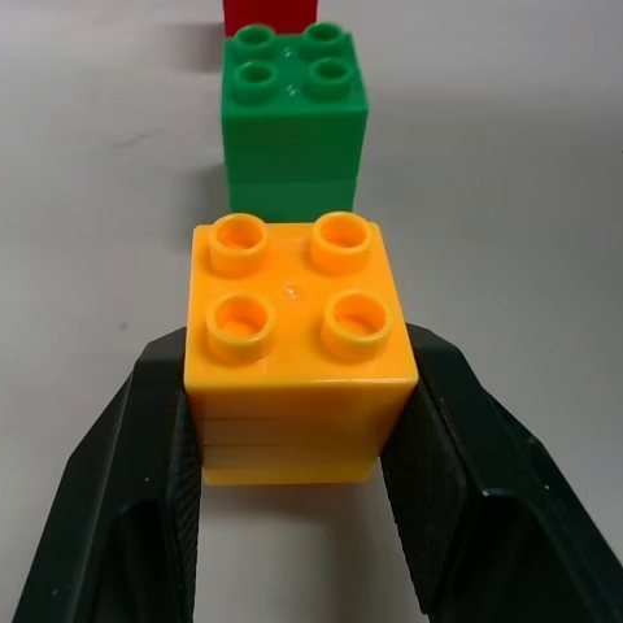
Question: How far away from the viewer does the green cube at pixel (292, 122) sit? Round it.
Answer: 11 cm.

Question: check: width of the green cube at pixel (292, 122) < 7 cm?
Answer: Yes.

Question: distance camera the orange-yellow cube at pixel (295, 345)
Round it.
Answer: 7 cm.

